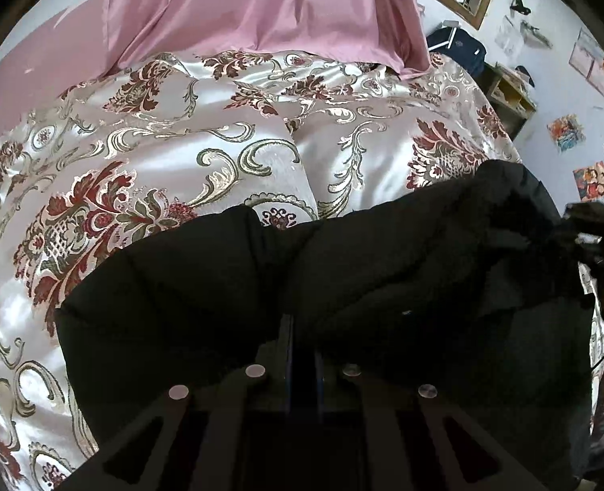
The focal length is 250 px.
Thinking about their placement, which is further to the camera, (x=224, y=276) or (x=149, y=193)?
(x=149, y=193)

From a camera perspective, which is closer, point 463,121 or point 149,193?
point 149,193

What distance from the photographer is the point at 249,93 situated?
0.921 ft

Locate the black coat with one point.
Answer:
[384,270]

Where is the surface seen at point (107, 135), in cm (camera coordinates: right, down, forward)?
(-22.0, -13.0, 19.8)

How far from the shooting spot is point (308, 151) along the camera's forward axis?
0.907 ft

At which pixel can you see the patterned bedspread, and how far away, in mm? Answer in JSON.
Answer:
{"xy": [152, 149], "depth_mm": 192}

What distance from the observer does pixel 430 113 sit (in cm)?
30.4

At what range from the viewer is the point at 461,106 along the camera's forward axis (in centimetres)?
65.7

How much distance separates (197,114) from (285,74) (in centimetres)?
33.1

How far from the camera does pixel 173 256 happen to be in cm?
12.9

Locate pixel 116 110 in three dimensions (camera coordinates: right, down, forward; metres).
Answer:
(-0.338, -0.256, 0.309)

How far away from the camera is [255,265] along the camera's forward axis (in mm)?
155

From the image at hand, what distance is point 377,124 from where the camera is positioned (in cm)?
28.1

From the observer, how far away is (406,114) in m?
0.290

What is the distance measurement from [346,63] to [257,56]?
0.256m

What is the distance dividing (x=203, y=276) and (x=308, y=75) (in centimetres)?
55.9

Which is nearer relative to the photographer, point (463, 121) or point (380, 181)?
point (380, 181)
